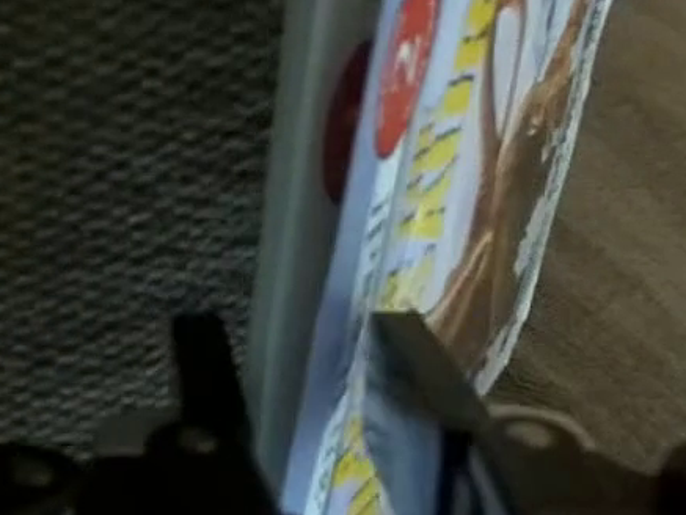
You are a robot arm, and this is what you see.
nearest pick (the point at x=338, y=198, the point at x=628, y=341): the point at x=338, y=198
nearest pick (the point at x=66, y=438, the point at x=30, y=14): the point at x=30, y=14
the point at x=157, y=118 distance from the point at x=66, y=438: 5 cm
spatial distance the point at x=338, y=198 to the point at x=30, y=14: 4 cm
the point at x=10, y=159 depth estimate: 15 cm
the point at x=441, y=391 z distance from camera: 15 cm
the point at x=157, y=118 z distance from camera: 15 cm
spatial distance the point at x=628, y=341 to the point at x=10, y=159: 36 cm
